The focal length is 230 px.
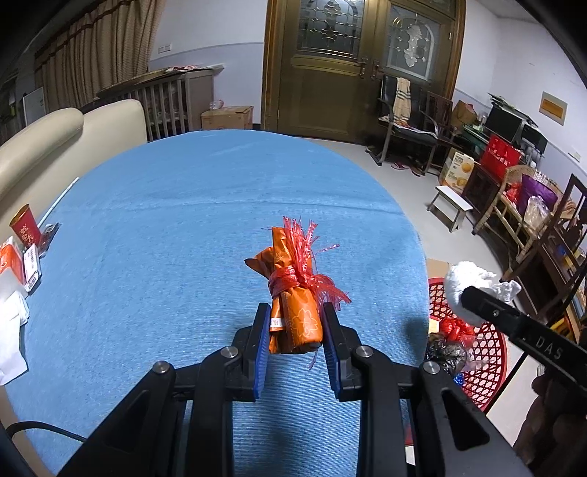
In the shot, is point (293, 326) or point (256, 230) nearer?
point (293, 326)

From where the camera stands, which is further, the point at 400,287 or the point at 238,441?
the point at 400,287

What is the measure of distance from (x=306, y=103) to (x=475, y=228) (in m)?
2.121

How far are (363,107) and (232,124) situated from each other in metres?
1.476

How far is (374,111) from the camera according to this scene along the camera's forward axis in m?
2.119

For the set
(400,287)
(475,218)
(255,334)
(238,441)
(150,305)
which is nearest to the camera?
(255,334)

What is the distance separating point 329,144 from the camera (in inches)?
91.07

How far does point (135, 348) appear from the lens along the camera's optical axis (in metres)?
0.167

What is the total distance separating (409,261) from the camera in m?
0.273

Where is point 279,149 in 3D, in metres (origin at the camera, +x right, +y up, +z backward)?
(-0.030, 0.246, -0.503)

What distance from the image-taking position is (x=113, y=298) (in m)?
0.200

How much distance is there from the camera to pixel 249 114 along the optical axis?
200.5cm

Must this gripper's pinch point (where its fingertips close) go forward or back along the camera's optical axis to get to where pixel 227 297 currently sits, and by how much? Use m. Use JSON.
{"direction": "forward", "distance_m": 0.092}

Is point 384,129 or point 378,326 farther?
point 384,129

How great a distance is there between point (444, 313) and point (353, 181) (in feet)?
1.044

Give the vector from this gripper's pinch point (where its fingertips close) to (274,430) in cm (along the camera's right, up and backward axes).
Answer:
(-1.3, -10.7, -0.6)

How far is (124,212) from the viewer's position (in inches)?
12.19

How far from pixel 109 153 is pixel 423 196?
2.141m

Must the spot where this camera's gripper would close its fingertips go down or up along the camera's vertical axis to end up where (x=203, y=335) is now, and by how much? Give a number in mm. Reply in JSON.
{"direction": "down", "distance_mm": 44}

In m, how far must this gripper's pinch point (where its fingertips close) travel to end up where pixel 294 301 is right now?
0.029

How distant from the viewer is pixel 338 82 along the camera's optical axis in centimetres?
191.1

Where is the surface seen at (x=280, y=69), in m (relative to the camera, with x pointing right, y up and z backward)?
(-0.122, 1.935, -1.825)

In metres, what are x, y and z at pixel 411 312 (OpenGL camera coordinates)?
(0.133, -0.068, -0.219)

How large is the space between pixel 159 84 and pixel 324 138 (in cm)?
192.1

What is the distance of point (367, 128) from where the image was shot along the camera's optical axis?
2.288 meters

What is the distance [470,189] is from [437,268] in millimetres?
1664

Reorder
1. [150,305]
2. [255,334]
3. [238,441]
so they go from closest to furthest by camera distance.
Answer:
[255,334] → [238,441] → [150,305]
